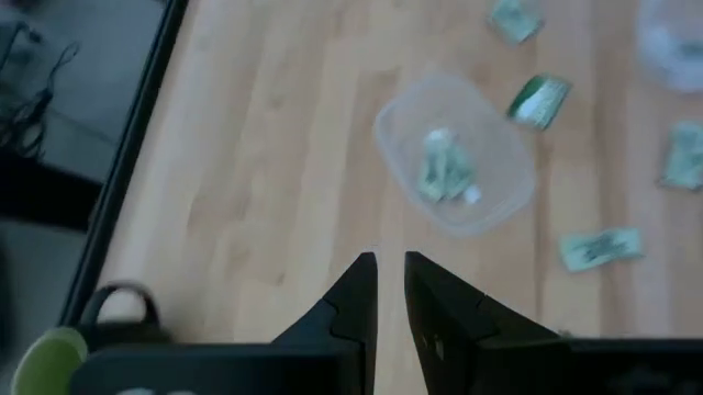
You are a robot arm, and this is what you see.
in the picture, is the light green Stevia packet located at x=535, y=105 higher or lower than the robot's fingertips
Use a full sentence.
In the picture, the light green Stevia packet located at x=535, y=105 appears higher than the robot's fingertips.

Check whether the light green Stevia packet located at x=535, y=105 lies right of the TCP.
yes

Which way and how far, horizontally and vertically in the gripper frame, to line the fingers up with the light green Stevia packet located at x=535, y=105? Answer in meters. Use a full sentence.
The alignment correction needed for the light green Stevia packet located at x=535, y=105 in the gripper's own frame is 0.163m right and 0.026m up.

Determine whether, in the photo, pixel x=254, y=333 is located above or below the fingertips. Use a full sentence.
Pixel x=254, y=333 appears below the fingertips in the photo.

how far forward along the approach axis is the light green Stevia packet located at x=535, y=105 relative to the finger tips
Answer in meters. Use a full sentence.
Ignoring sideways offset, the light green Stevia packet located at x=535, y=105 is ahead of the fingertips along the gripper's axis by 0.254m.

